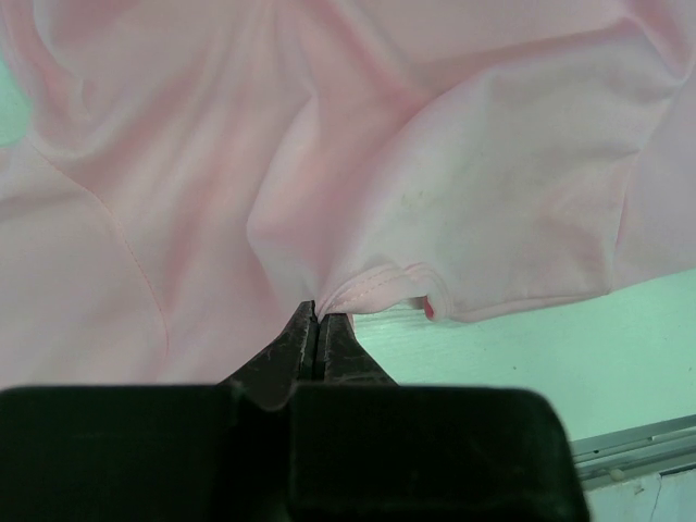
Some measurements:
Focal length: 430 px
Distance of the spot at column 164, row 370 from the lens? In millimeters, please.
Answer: 253 mm
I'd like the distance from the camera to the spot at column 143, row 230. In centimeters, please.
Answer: 23.8 cm
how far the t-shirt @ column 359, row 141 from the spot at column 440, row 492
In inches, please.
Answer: 9.5 in
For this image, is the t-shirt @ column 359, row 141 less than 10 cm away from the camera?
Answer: no
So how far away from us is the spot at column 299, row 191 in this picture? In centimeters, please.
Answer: 25.0 cm
